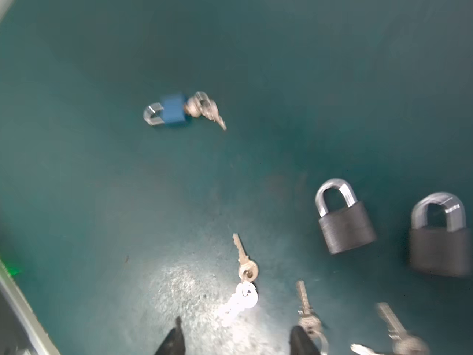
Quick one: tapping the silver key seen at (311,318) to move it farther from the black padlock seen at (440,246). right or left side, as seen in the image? right
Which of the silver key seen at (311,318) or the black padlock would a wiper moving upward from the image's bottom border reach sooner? the silver key
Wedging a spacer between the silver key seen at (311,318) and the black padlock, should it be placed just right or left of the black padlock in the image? left
